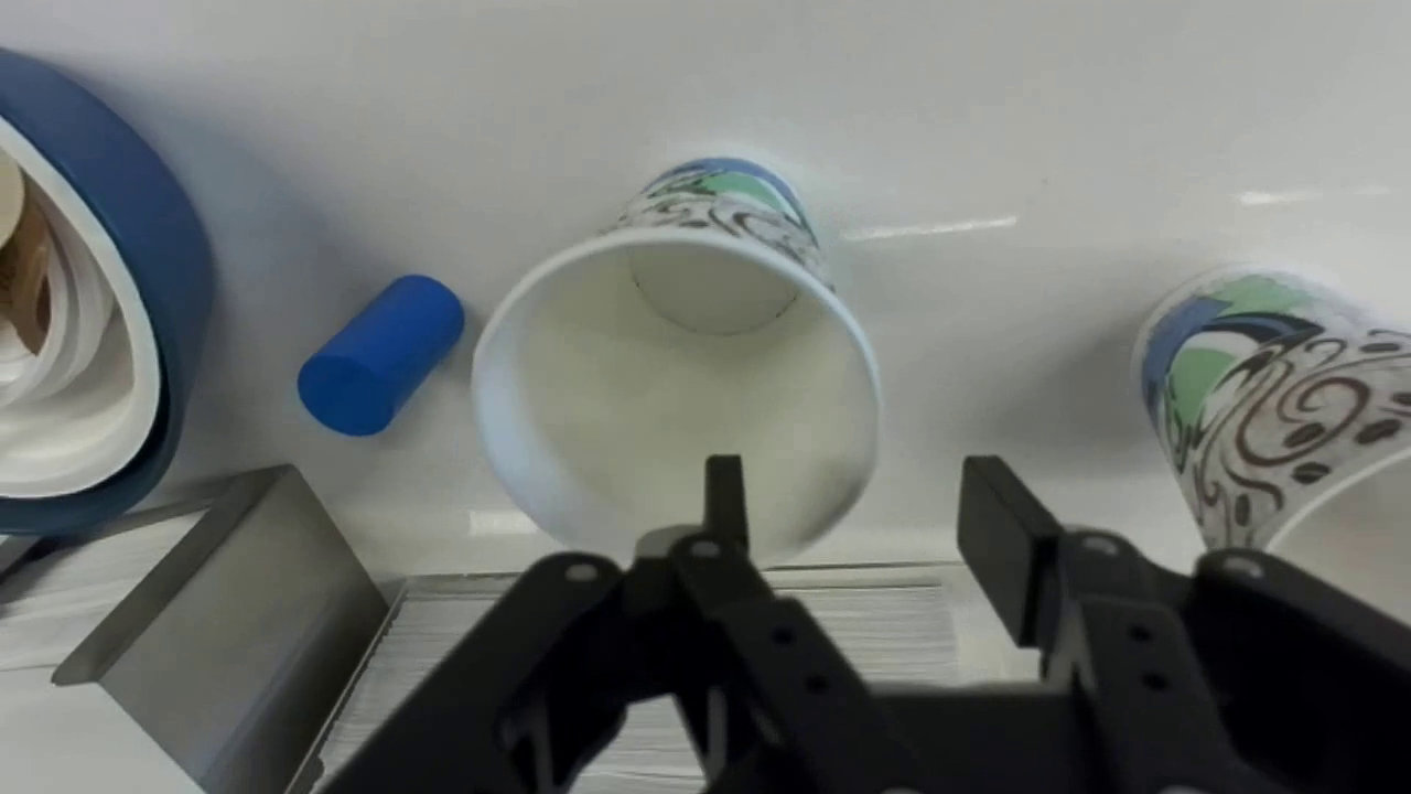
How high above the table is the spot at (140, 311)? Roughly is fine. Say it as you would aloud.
six centimetres
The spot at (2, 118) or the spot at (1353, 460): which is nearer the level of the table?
the spot at (2, 118)
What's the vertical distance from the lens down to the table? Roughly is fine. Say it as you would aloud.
twenty-five centimetres
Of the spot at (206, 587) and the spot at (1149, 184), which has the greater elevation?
the spot at (206, 587)
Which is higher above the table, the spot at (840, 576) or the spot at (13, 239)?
the spot at (13, 239)
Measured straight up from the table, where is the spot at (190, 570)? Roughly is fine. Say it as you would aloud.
six centimetres
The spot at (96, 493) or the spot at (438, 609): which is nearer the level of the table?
the spot at (438, 609)
